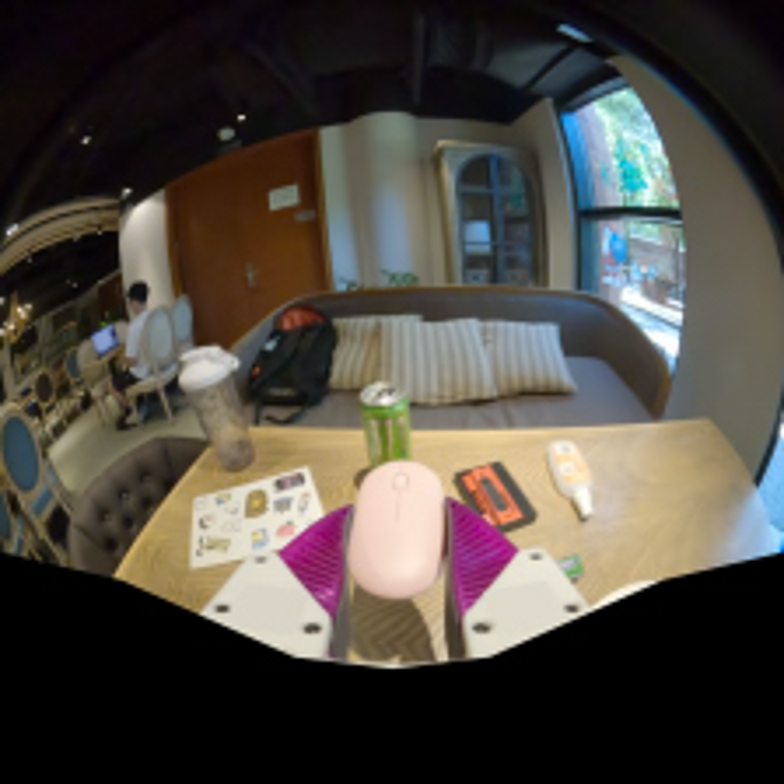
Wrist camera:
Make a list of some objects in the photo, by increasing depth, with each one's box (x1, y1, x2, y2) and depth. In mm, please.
1. small green object: [560, 553, 584, 581], 247 mm
2. green soda can: [360, 382, 410, 466], 349 mm
3. sticker sheet: [189, 469, 326, 567], 363 mm
4. white glue bottle: [546, 441, 592, 518], 383 mm
5. gray sofa: [231, 287, 668, 430], 1026 mm
6. striped pillow: [483, 322, 578, 396], 1070 mm
7. striped pillow: [382, 318, 497, 406], 1126 mm
8. black backpack: [248, 304, 336, 424], 1219 mm
9. striped pillow: [329, 315, 420, 388], 1263 mm
10. glass door cabinet: [438, 144, 546, 287], 1983 mm
11. small green object: [382, 270, 420, 287], 2198 mm

